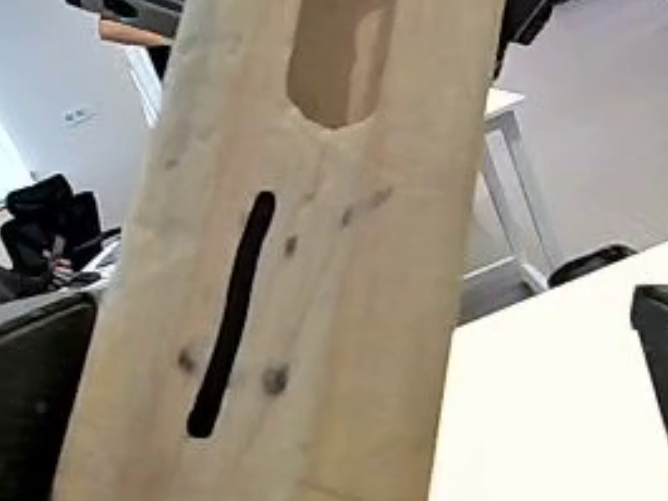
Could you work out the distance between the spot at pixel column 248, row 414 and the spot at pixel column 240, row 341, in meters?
Roughly 0.008 m.

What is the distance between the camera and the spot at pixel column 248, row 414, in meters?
Depth: 0.082 m.

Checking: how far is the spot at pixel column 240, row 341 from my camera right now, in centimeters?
It's 8.3 cm away.

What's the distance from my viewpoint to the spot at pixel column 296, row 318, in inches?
Its depth is about 3.3 in.

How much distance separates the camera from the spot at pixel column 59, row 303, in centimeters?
Around 9.0 cm.

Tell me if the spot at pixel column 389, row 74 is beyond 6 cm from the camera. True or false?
true

